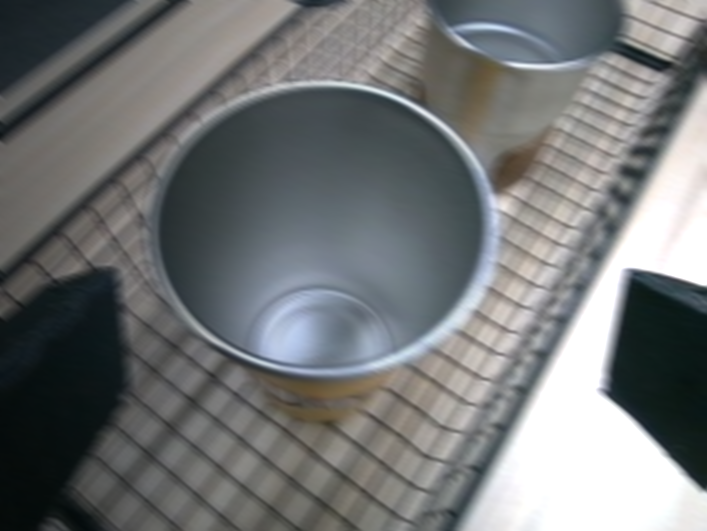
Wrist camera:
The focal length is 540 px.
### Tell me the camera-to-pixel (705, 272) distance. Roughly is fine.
0.26 metres

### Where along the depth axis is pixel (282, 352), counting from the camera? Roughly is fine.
0.23 metres

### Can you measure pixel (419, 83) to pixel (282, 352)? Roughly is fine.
0.13 metres

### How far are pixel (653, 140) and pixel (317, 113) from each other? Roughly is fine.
0.13 metres

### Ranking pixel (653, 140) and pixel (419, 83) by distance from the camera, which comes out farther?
pixel (419, 83)

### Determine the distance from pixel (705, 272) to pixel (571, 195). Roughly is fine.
0.07 metres

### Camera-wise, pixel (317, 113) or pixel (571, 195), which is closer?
pixel (317, 113)

